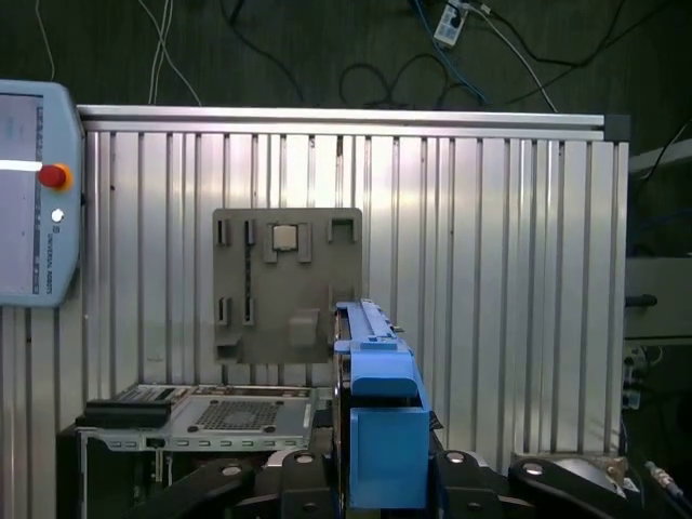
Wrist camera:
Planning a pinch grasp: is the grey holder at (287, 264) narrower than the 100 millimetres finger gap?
No.

